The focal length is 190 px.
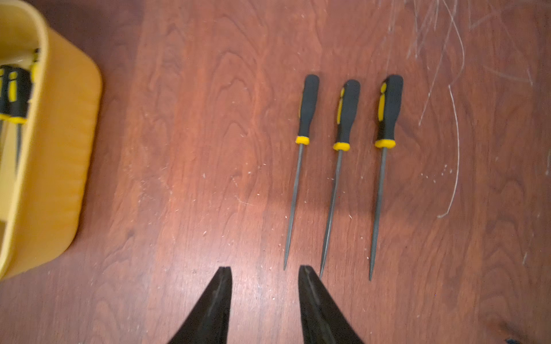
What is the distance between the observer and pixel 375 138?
0.186m

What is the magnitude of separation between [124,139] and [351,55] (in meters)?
0.255

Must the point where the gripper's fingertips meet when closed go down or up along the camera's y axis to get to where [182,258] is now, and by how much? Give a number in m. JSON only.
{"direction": "down", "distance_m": 0.035}

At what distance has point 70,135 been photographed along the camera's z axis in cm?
19.3

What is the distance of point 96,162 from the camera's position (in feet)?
0.709

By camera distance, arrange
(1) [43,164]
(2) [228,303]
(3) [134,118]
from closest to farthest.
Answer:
(2) [228,303]
(1) [43,164]
(3) [134,118]

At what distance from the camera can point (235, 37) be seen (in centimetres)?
20.9

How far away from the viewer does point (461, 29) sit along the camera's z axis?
7.30 inches

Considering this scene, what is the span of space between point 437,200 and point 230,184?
19.6 cm

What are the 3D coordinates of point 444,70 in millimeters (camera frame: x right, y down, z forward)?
(171, -88, 184)

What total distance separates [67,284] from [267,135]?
266 millimetres

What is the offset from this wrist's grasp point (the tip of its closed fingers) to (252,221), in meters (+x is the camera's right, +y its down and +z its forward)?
(-0.014, -0.002, 0.098)

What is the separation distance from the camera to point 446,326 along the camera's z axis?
170 millimetres

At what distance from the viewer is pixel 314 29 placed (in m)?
0.200

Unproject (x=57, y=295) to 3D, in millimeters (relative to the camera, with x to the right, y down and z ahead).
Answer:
(-229, 130, 211)

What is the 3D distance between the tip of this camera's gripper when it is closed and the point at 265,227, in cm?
9.7

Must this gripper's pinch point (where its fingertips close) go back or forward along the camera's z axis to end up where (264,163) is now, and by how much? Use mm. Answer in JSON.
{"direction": "forward", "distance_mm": 101}

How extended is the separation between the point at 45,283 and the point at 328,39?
0.393 metres

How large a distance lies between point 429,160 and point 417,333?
14.6 cm

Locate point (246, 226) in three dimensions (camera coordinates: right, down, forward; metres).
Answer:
(-0.020, 0.053, 0.194)

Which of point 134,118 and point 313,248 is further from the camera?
point 134,118

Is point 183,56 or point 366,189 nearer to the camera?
point 366,189

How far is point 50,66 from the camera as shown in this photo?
0.167m

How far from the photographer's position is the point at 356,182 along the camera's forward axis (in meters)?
0.186

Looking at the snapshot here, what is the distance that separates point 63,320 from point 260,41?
35.2 cm

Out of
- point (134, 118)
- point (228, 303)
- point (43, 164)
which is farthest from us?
point (134, 118)
